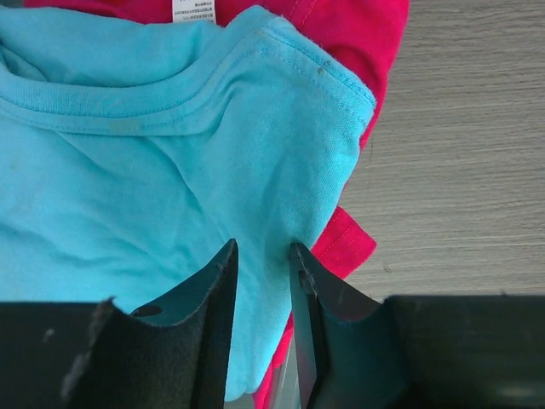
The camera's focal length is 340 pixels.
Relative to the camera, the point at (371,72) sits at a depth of 12.5cm.
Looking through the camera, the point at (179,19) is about 16.9cm away.
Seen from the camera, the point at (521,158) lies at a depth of 23.5cm.
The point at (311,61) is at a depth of 12.2cm.
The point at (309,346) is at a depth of 8.1cm.
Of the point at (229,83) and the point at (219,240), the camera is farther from the point at (219,240).
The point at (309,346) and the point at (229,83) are 11.4cm apart.
